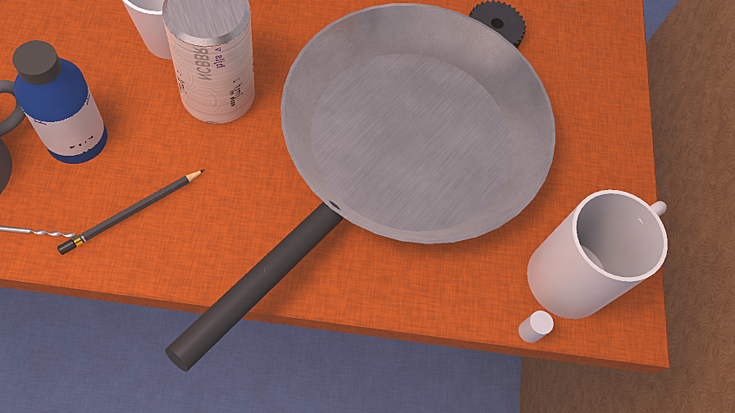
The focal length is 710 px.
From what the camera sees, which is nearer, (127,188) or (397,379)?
(127,188)

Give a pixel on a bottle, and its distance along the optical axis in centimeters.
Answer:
[58, 103], 52.9 centimeters

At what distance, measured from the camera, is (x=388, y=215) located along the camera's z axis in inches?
24.20

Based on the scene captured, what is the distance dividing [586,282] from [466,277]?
0.359ft

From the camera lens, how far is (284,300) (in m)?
0.577

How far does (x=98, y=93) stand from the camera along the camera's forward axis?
635 millimetres

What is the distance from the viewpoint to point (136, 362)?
1.366 meters

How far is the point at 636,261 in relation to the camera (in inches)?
22.06

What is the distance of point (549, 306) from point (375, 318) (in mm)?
146

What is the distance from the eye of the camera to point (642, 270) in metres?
0.541

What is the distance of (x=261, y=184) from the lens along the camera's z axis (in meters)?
0.617

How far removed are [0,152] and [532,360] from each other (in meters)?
1.073

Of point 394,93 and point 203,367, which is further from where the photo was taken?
point 203,367

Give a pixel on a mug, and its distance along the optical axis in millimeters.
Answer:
[609, 243], 596 millimeters

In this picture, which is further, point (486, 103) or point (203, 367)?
point (203, 367)

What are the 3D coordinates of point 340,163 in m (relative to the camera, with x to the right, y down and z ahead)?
(-0.024, -0.038, 0.630)

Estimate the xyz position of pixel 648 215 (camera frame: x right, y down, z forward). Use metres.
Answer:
(0.212, 0.007, 0.535)

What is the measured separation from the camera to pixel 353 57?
0.670m

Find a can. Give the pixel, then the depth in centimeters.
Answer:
(212, 56), 54.1 centimeters

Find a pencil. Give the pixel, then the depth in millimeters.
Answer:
(126,213), 584 millimeters

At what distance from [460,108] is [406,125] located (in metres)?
0.057
